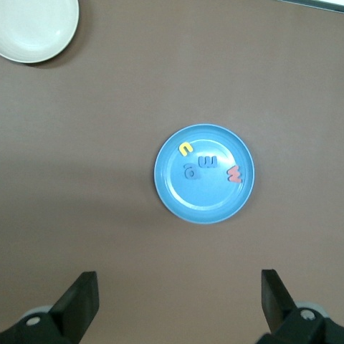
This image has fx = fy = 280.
The cream-beige plate located at 24,25 has a depth from the camera of 53.6 cm.
A straight line from the cream-beige plate located at 24,25 to the blue plate located at 198,203 would be 48.9 cm long.
The blue plate located at 198,203 is at a depth of 56.5 cm.
Measured across, the blue plate located at 198,203 comes to 19.9 cm.
